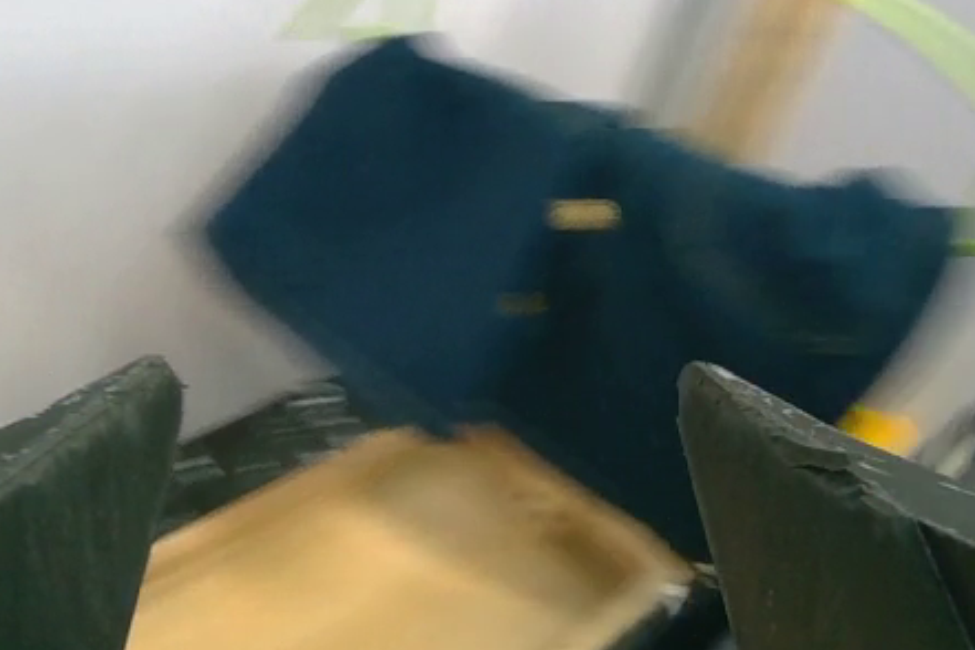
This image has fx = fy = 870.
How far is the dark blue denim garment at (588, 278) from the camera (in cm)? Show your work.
Actual span: about 33.7 cm
Opposite edges: (284, 138), (855, 401)
Span in pixels = sqrt((855 - 284)^2 + (401 - 138)^2) = 629 px
Distance from the camera = focal length * actual span / span in pixels = 870 * 33.7 / 629 = 46.6 cm
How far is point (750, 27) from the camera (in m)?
0.465
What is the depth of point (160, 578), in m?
0.598
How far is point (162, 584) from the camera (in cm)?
60.0
